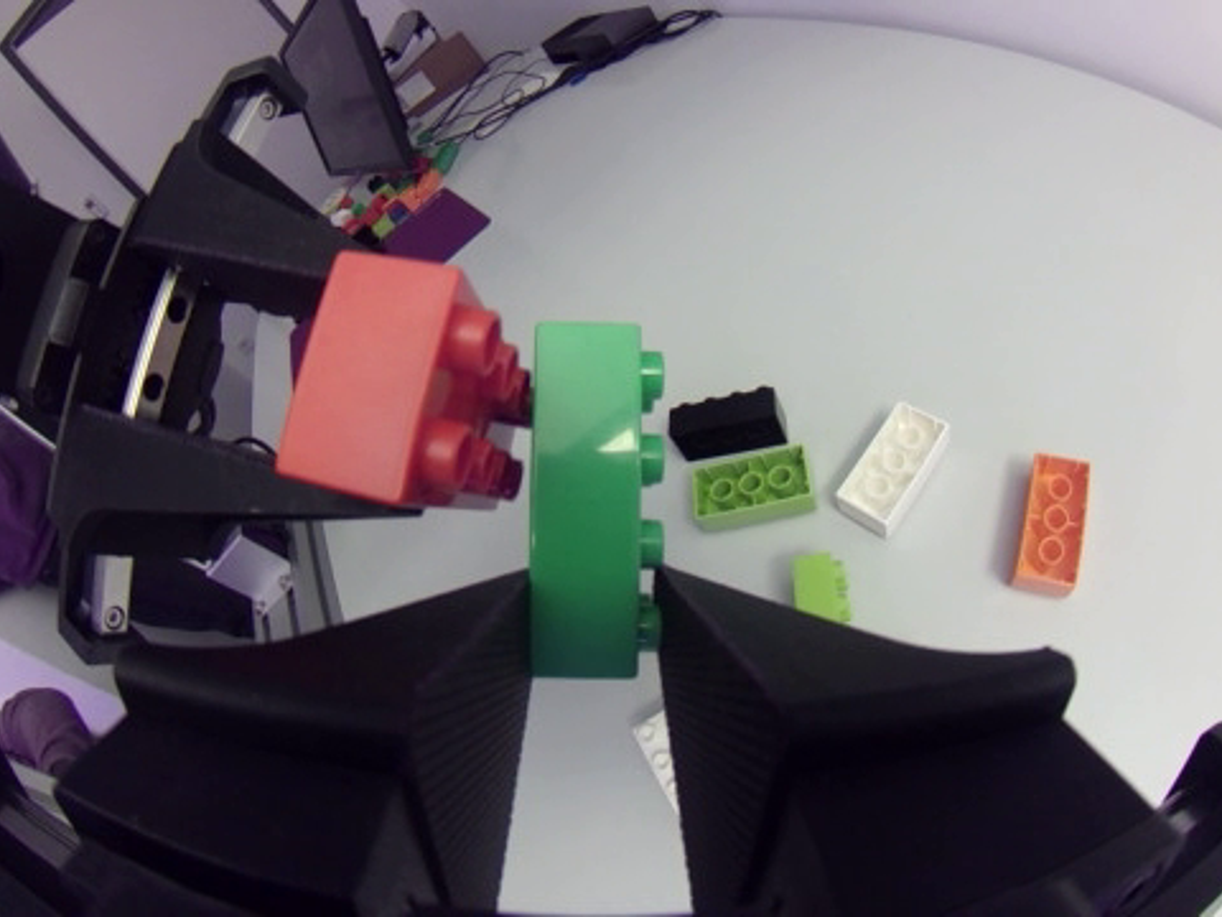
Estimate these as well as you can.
length the green brick at pixel <589, 497> please
Roughly is fine. roughly 75mm
I need the width of the green brick at pixel <589, 497>. Roughly is fine. roughly 22mm
which one is more distant the green brick at pixel <589, 497> or the red brick at pixel <393, 383> the green brick
How much distance lies between the red brick at pixel <393, 383> and the green brick at pixel <589, 497>, point to point? Roughly is fine. roughly 58mm
